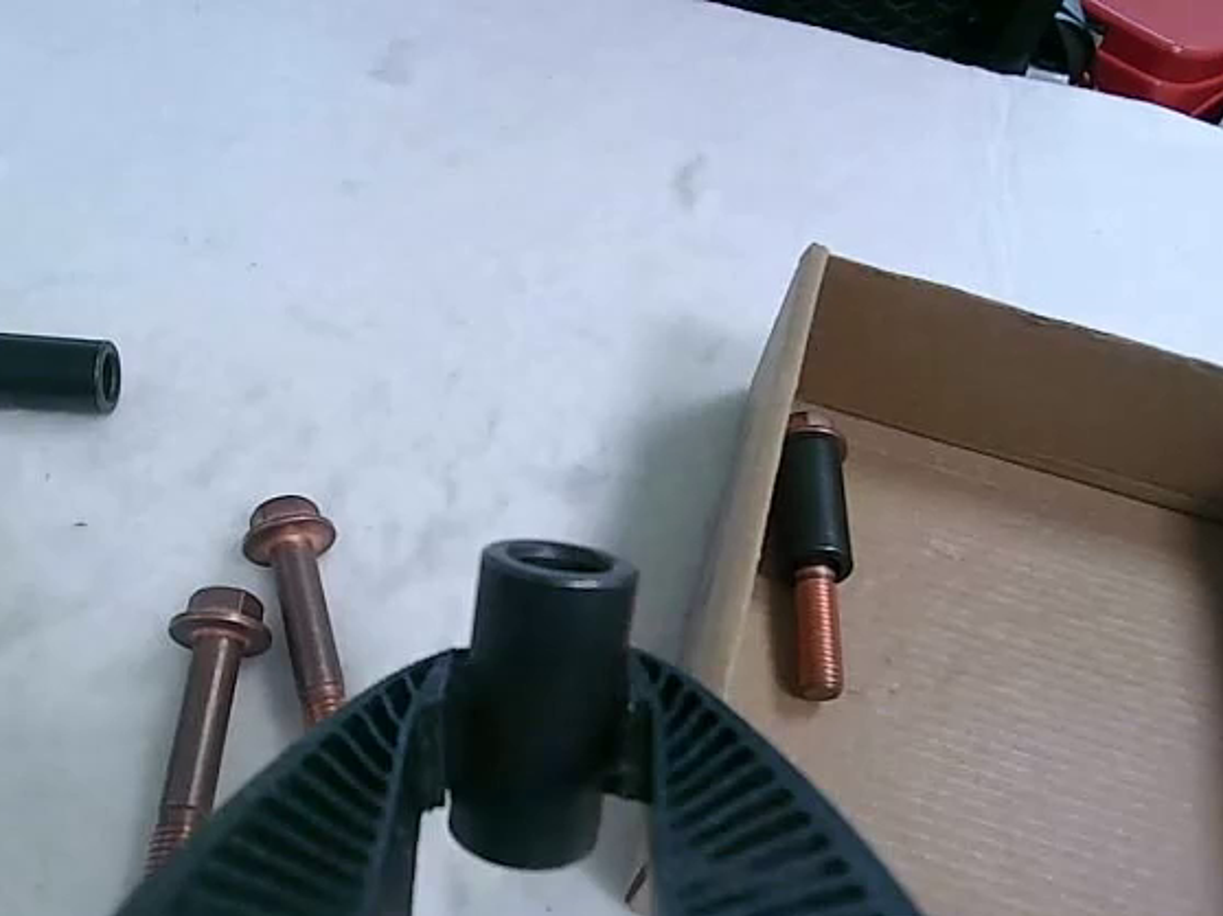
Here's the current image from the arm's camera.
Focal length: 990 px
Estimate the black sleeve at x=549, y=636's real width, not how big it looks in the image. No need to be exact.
Approx. 1 in
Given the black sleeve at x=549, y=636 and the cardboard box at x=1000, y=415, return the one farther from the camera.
The cardboard box
